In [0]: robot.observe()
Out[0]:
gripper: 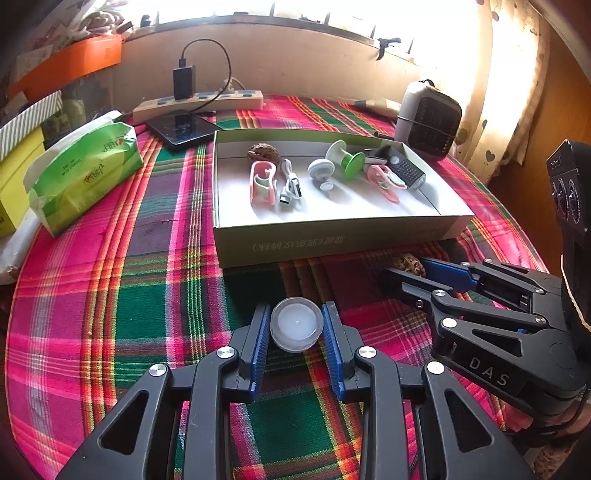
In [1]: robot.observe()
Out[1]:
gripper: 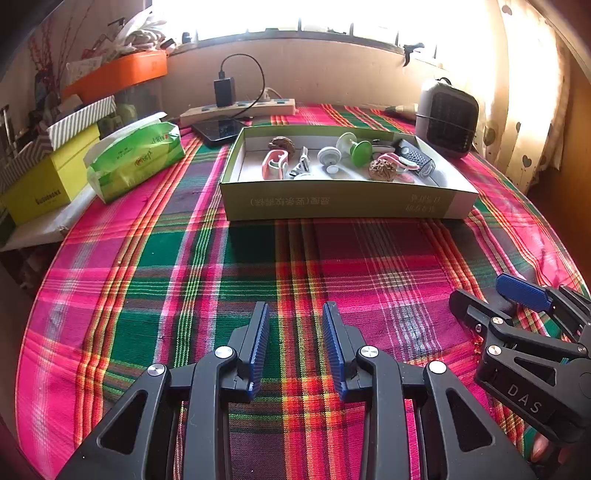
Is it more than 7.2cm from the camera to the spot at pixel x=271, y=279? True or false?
True

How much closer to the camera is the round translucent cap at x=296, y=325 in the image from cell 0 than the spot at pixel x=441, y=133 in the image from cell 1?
17.7cm

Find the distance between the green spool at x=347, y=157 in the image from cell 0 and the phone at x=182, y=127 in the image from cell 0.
Around 23.2cm

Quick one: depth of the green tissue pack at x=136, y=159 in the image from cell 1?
Around 21.6cm

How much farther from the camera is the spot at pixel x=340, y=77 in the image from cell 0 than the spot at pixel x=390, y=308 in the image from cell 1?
34.5cm

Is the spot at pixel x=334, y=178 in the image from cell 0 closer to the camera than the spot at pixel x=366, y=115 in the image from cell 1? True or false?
True

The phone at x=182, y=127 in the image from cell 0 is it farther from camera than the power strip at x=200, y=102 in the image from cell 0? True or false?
False

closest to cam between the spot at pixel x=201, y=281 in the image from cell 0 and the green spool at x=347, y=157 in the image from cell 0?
The spot at pixel x=201, y=281 in the image from cell 0

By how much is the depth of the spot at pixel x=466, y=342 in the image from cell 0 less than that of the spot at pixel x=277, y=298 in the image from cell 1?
7.2cm

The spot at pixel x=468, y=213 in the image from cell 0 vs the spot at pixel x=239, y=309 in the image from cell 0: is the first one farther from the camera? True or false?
True

